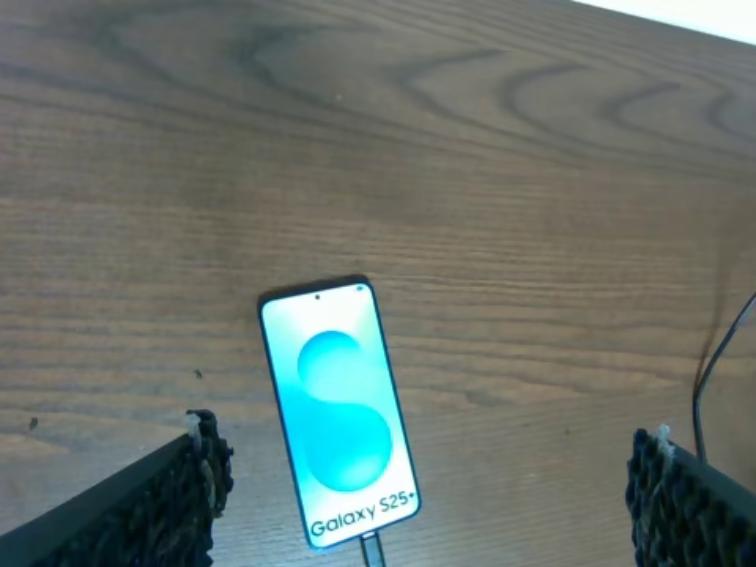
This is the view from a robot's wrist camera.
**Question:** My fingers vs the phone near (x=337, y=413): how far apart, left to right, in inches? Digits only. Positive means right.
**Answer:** -2.3

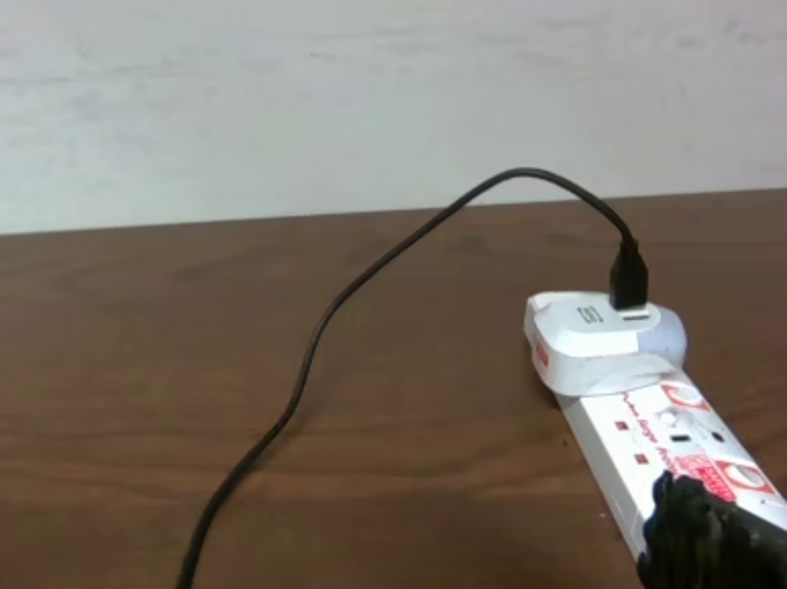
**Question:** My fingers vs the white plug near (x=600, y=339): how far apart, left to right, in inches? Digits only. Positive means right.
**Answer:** +5.5

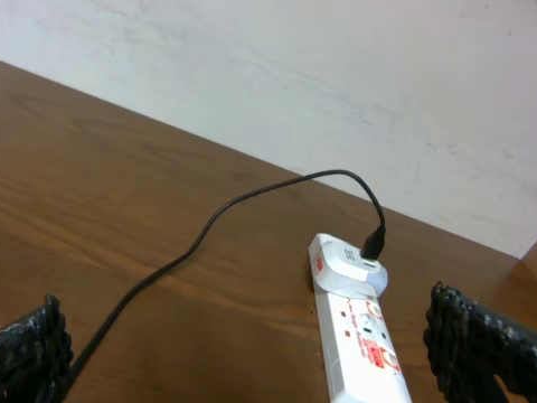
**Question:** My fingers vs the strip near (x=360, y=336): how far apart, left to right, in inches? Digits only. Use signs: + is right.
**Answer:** +4.1

